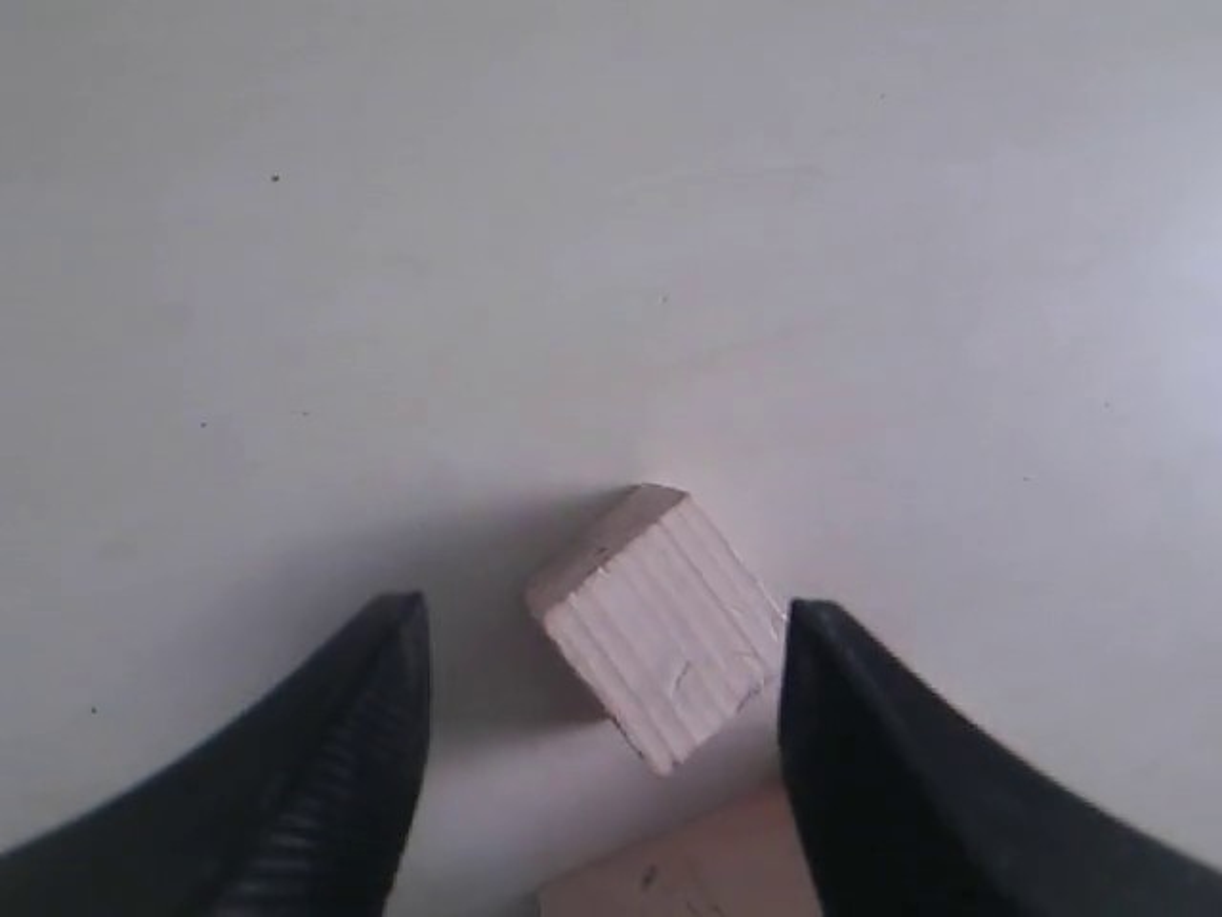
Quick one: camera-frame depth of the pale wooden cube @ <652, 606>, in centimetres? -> 23.0
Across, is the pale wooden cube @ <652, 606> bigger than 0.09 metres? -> No.
